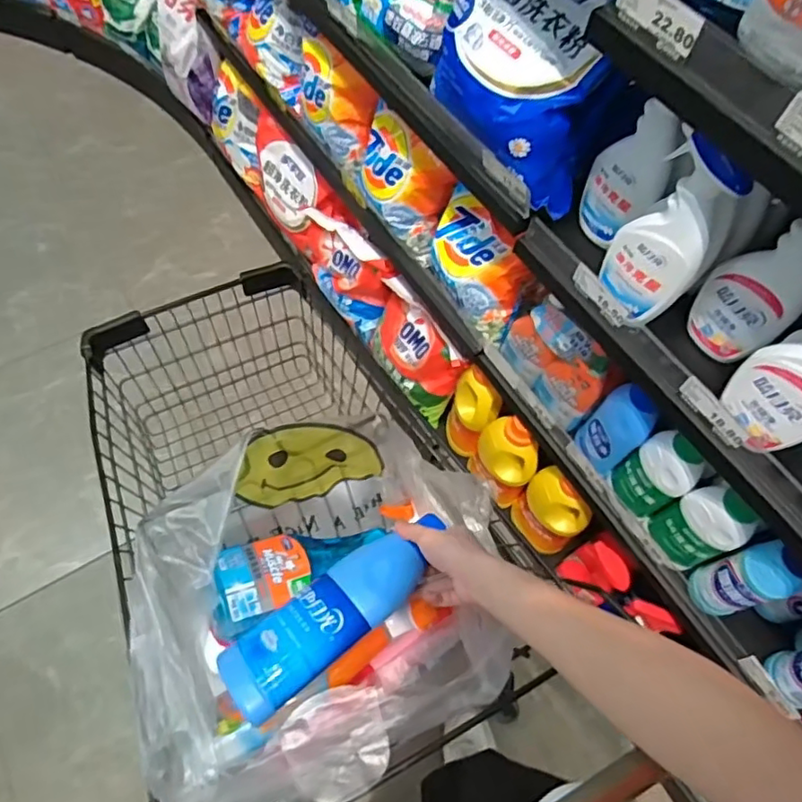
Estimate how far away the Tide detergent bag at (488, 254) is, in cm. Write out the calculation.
Endpoints: (458, 184), (498, 342)
Actual size ≈ 28.6 cm
Size in the image = √((498 - 458)² + (342 - 184)²) = 163 px
Focal length ≈ 600 px
Depth = focal length × actual size / size in the image = 600 × 28.6 / 163 = 105.3 cm
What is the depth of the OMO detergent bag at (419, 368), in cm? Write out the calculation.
Endpoints: (390, 293), (435, 427)
Actual size ≈ 31.2 cm
Size in the image = √((435 - 390)² + (427 - 293)²) = 141 px
Depth = focal length × actual size / size in the image = 600 × 31.2 / 141 = 132.8 cm
